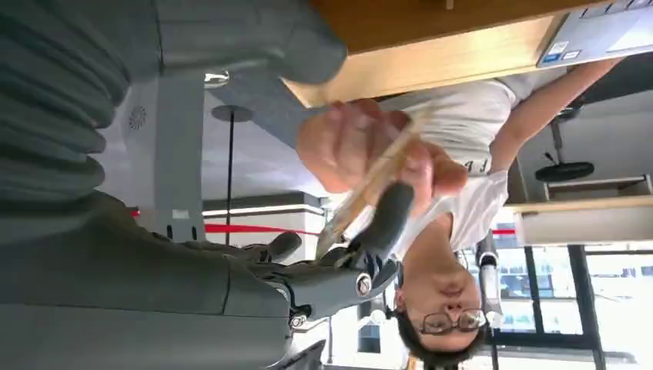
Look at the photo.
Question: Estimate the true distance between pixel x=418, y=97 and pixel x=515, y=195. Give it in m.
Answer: 1.92 m

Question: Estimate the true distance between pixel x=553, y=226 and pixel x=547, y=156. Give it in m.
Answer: 0.48 m

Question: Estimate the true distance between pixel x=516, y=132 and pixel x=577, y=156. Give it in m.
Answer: 1.84 m

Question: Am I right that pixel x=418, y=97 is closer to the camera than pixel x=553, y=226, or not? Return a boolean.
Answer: True

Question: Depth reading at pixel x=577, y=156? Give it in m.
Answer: 2.26 m

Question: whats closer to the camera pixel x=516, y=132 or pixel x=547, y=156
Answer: Pixel x=516, y=132

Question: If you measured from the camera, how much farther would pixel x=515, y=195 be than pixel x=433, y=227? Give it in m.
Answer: 1.53 m

